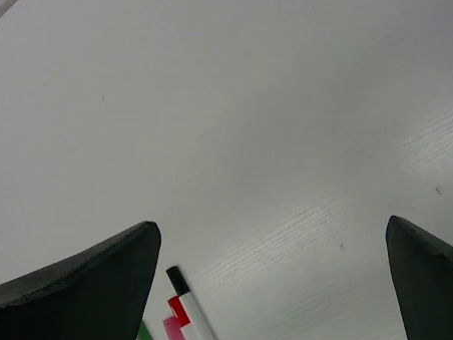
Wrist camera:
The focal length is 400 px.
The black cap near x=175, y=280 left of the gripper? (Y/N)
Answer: Y.
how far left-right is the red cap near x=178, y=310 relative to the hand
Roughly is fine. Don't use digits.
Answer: Left four inches.
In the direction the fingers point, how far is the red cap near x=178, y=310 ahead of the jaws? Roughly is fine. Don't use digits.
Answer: Three inches.
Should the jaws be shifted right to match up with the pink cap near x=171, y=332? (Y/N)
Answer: N.
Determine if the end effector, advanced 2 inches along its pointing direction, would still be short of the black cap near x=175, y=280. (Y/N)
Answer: Y.
